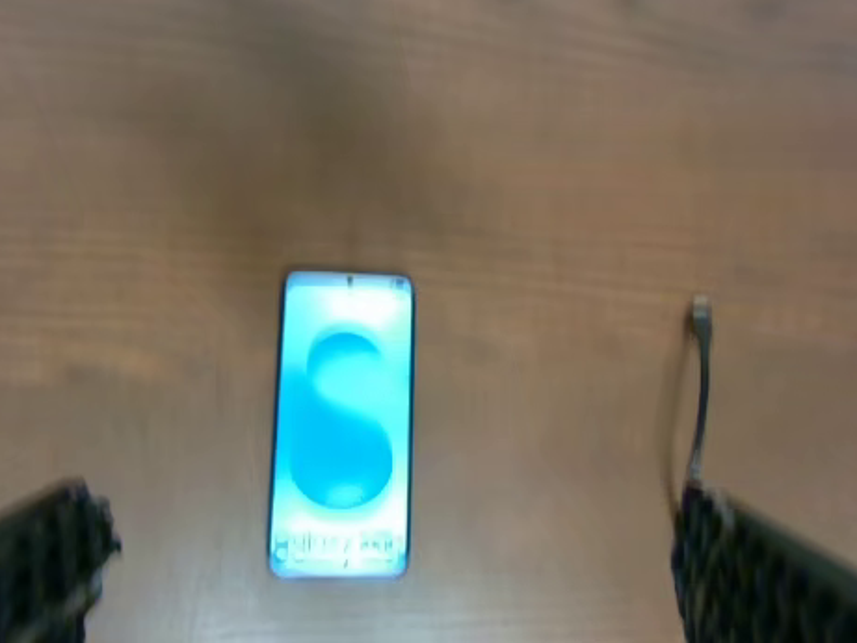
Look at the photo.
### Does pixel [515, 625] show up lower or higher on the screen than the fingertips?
Pixel [515, 625] is lower in the photo.

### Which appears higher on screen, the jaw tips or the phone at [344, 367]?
The phone at [344, 367] is higher in the picture.

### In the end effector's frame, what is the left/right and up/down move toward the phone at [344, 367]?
Shift 0.029 metres left and 0.103 metres down.

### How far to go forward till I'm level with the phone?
It's 0.215 metres.

